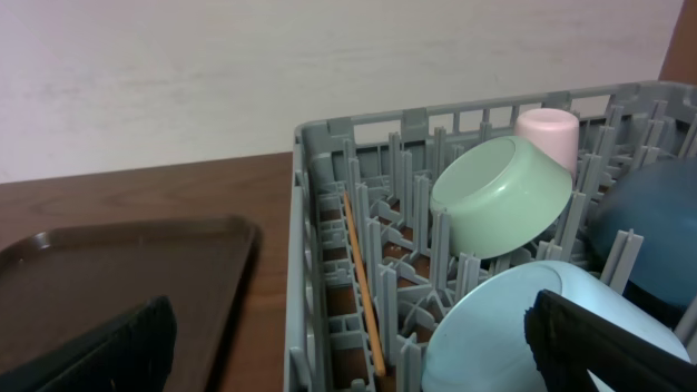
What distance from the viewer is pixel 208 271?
1.261ft

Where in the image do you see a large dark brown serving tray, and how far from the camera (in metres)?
[115, 271], 0.402 metres

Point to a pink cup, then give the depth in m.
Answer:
[546,134], 0.349 m

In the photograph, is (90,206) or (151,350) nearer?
(151,350)

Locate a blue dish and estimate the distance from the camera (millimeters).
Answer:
[649, 226], 241 millimeters

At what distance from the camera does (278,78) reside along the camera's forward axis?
1.832 ft

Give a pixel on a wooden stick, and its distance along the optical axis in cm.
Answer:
(360, 276), 32.6 cm

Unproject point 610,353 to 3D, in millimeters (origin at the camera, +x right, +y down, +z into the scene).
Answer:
(50, 30, 70)

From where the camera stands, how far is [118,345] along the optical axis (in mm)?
74

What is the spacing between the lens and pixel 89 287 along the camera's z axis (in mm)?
382

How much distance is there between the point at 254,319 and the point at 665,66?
0.720 m

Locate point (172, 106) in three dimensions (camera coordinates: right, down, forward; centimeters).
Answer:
(-28.1, -14.3, 56.8)

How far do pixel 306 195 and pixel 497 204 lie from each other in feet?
0.538

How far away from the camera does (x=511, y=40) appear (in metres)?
0.551

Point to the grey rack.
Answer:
(310, 216)

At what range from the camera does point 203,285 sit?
1.198 feet

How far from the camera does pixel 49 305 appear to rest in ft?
1.193

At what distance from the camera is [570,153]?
35.7 centimetres

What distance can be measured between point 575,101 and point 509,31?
0.502ft

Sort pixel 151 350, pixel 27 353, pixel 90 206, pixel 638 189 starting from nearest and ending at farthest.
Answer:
pixel 151 350 < pixel 638 189 < pixel 27 353 < pixel 90 206

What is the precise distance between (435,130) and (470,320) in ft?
0.920

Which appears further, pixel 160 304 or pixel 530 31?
pixel 530 31
